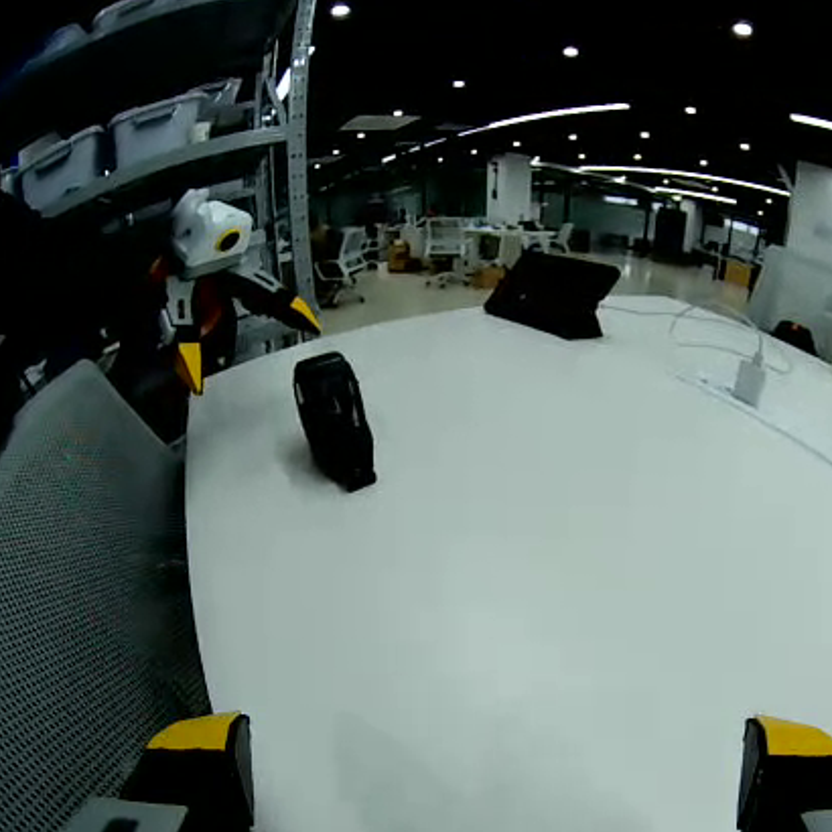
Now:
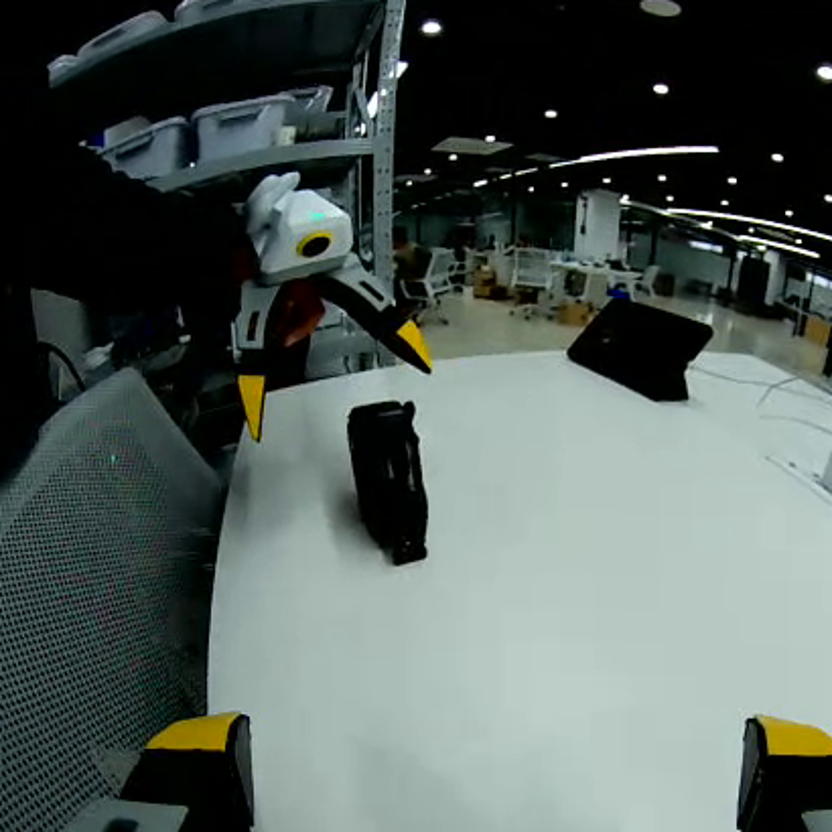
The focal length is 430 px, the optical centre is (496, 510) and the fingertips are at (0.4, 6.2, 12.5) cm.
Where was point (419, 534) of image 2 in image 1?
[367, 463]
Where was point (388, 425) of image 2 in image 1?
[330, 371]
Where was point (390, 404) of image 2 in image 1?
[330, 354]
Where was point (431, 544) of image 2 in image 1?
[380, 472]
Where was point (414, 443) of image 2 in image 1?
[355, 383]
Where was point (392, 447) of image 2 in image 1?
[336, 389]
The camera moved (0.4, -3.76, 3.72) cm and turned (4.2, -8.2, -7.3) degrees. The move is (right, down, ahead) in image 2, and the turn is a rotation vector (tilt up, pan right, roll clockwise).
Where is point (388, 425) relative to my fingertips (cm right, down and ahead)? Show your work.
Same point in image 1: (330, 371)
Lens distortion: too large to triangulate
Depth ~ 27.2 cm
Right of the camera ~ -7.1 cm
Down from the camera ~ -5.6 cm
From the fingertips = (right, down, depth) - fingertips = (-7.1, -5.6, 27.2) - (0.4, 6.2, 12.5) = (-7.5, -11.8, 14.7) cm
Between the fingers? no
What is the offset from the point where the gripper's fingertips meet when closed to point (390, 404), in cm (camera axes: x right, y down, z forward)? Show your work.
Same point in image 1: (330, 354)
Lens distortion: too large to triangulate
Depth ~ 28.8 cm
Right of the camera ~ -7.4 cm
Down from the camera ~ -7.4 cm
From the fingertips = (right, down, depth) - fingertips = (-7.4, -7.4, 28.8) - (0.4, 6.2, 12.5) = (-7.8, -13.6, 16.3) cm
Between the fingers? no
